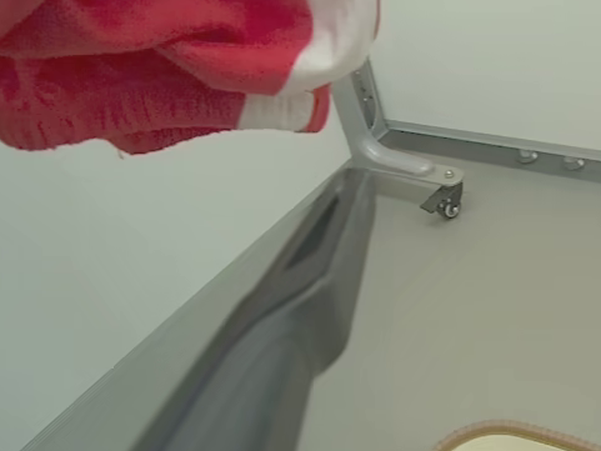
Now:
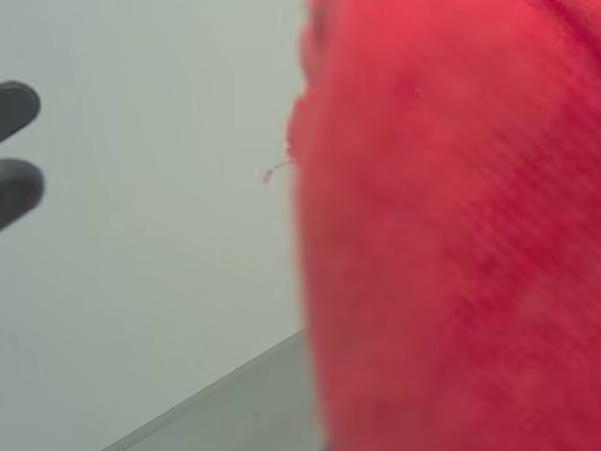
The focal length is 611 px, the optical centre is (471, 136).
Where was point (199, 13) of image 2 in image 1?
hidden
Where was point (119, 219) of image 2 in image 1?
[17, 223]
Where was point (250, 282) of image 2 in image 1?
[158, 262]
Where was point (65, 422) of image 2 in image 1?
[11, 428]
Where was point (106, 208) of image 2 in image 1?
[2, 214]
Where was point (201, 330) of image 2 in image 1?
[122, 315]
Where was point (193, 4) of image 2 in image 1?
hidden
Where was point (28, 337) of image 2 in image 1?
out of view
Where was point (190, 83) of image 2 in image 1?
hidden
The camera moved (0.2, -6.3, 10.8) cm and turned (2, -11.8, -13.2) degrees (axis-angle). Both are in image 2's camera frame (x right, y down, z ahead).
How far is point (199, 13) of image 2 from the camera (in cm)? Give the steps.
Same point in image 1: hidden, so can't triangulate
Depth ≈ 58.9 cm
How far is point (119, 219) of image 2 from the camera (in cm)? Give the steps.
Same point in image 1: (17, 223)
Lens distortion: too large to triangulate
Depth ≈ 59.5 cm
